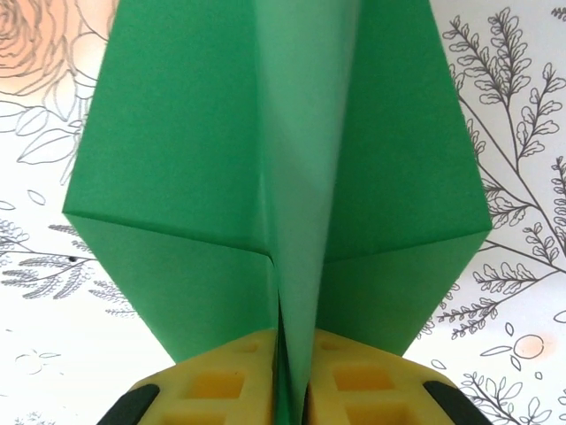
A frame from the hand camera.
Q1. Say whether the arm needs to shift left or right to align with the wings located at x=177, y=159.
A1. left

